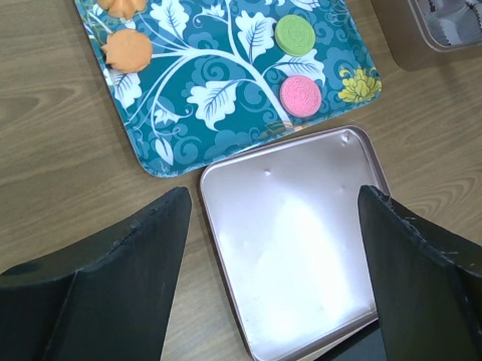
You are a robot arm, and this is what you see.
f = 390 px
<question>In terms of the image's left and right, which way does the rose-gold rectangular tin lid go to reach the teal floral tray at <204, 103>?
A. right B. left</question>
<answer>B.</answer>
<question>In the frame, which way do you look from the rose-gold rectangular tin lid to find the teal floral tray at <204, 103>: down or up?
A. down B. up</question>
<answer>B.</answer>
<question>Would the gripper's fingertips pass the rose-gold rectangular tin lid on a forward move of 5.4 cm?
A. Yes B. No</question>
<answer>B.</answer>
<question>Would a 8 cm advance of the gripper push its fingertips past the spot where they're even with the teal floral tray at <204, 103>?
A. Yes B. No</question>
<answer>B.</answer>
